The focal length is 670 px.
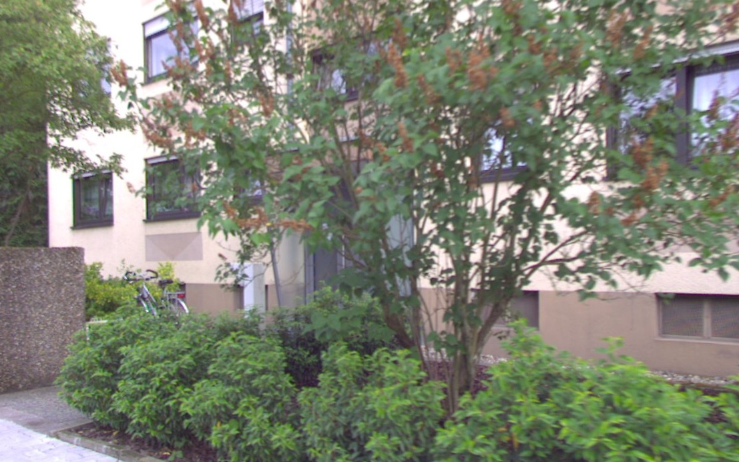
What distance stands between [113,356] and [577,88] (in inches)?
305

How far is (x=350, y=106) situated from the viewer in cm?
394

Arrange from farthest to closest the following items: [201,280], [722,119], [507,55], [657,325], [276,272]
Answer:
1. [201,280]
2. [276,272]
3. [657,325]
4. [722,119]
5. [507,55]

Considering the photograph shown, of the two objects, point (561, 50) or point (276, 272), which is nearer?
point (561, 50)

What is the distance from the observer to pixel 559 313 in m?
7.64

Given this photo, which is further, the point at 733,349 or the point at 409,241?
the point at 733,349

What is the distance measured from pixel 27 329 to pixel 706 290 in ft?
23.4

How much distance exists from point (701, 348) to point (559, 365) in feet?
4.95

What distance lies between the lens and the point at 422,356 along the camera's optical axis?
27.1ft

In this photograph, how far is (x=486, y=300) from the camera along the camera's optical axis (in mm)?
4574

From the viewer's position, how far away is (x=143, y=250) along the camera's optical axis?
13.5 meters

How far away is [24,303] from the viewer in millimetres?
7153

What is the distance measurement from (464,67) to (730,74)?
1.52 m

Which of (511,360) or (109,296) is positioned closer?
(511,360)

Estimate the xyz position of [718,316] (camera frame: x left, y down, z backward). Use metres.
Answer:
(-3.48, 0.84, -6.67)

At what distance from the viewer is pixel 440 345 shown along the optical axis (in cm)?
871

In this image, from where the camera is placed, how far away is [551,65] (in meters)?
2.56

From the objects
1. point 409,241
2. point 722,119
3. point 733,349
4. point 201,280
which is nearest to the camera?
point 722,119

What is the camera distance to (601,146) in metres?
3.24

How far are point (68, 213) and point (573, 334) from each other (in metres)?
12.5

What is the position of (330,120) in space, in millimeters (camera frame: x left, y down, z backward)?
(235, -635, -3979)

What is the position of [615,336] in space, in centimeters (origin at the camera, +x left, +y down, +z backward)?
(-266, 111, -720)

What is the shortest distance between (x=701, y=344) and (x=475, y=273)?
158 inches
